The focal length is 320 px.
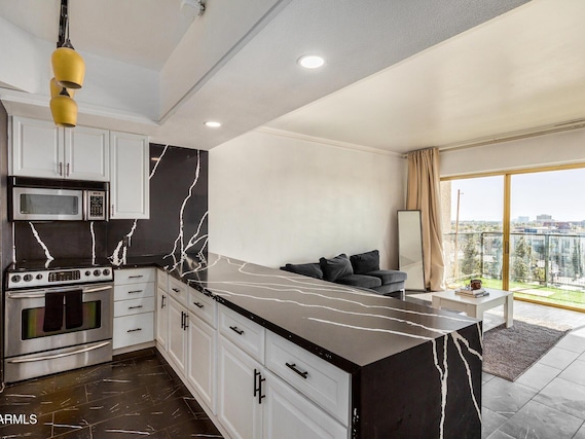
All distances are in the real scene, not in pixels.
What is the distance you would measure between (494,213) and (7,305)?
6.60m

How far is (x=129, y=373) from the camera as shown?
281 cm

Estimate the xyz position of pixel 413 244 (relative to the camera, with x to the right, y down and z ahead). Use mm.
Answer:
(2295, 466, 6137)

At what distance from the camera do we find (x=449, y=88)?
3.33m

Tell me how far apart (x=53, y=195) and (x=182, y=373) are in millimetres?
1996

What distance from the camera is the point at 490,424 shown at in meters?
2.17

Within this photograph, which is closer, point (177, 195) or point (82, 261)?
point (82, 261)

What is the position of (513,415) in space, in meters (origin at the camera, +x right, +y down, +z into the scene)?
(1.54, 1.37, 2.26)

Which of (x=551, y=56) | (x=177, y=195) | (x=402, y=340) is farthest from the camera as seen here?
(x=177, y=195)

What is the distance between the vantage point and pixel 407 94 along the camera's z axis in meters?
3.45

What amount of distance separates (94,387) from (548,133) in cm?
631

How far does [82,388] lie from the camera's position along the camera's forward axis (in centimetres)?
257

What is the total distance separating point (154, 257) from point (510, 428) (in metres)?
3.44

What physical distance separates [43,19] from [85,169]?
126 centimetres

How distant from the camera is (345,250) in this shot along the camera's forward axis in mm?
5655

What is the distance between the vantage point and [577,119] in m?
4.37

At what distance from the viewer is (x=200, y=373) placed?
2.15 metres

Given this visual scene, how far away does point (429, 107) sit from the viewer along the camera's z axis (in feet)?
12.8

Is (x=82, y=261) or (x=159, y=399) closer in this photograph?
(x=159, y=399)

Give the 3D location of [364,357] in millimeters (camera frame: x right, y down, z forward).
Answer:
(240, 459, 1081)

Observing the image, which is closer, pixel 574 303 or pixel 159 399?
pixel 159 399

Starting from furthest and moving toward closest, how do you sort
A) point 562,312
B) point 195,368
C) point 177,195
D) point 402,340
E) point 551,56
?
point 562,312, point 177,195, point 551,56, point 195,368, point 402,340

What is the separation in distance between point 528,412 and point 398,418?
187 centimetres
